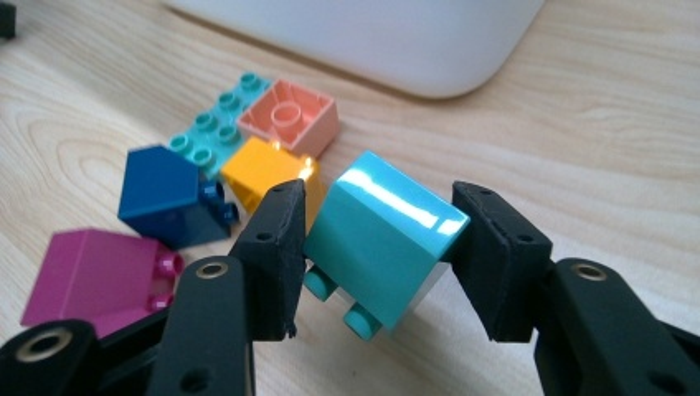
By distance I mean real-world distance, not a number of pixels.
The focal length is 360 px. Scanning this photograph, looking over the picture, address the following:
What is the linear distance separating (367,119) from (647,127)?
127mm

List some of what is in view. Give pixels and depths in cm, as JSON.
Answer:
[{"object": "orange brick", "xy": [261, 169], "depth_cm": 12.8}, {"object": "magenta brick", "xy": [98, 276], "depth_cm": 11.7}, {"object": "turquoise brick", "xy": [388, 236], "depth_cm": 8.4}, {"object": "salmon brick", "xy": [291, 117], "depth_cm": 16.1}, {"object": "long teal brick", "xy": [217, 137], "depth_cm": 16.8}, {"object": "dark blue brick", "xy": [169, 193], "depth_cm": 12.7}]

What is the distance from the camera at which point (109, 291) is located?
118 millimetres

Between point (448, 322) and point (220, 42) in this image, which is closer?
point (448, 322)

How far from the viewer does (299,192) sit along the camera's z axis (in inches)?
3.74

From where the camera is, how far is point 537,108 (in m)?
0.172

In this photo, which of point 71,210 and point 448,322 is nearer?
point 448,322

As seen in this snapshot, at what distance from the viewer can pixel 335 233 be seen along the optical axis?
0.091 m

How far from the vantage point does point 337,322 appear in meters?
0.129

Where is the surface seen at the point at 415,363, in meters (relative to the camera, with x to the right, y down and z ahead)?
(0.022, 0.055, 0.119)

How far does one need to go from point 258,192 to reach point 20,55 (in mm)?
241

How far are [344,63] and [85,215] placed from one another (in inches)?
5.60

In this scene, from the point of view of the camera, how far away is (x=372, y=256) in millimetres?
87

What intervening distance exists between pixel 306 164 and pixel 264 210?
42 millimetres

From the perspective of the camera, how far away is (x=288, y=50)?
0.213m

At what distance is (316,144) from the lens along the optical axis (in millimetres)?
156

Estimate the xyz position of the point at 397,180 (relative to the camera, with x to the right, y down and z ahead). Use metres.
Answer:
(0.012, -0.004, 0.089)

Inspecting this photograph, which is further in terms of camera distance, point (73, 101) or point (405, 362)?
point (73, 101)
